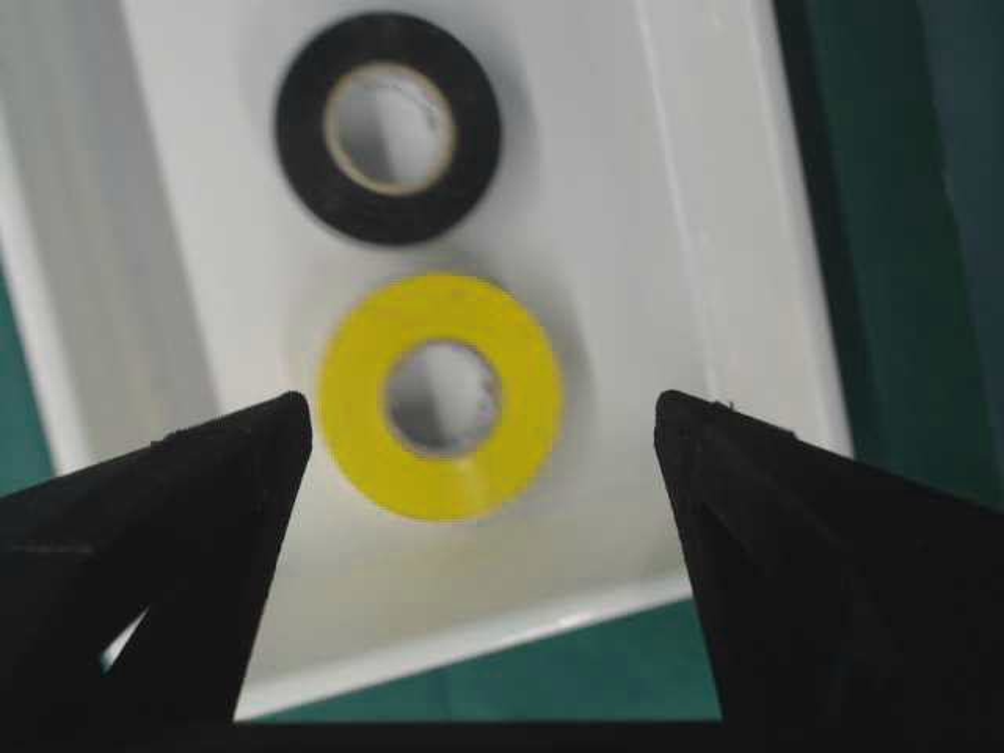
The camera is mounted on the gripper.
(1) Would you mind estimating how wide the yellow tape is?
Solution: 0.072 m
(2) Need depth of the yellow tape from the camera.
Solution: 0.318 m
